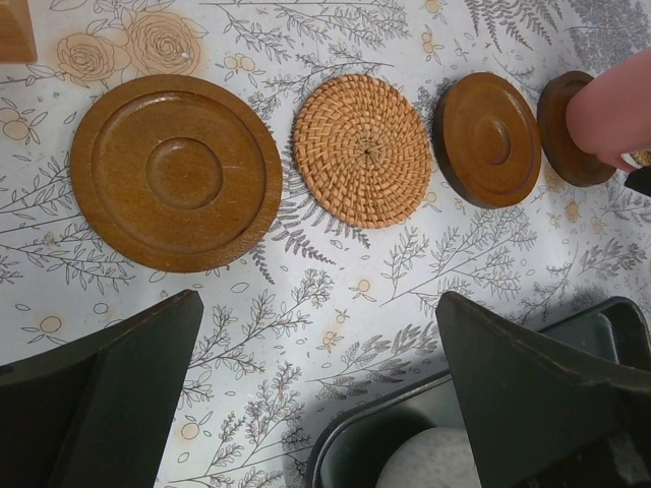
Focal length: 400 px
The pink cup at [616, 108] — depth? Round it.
0.31 m
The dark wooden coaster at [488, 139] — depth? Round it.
0.32 m
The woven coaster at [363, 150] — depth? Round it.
0.27 m
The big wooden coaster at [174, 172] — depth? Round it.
0.22 m
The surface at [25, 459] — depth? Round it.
0.06 m
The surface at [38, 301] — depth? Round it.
0.19 m
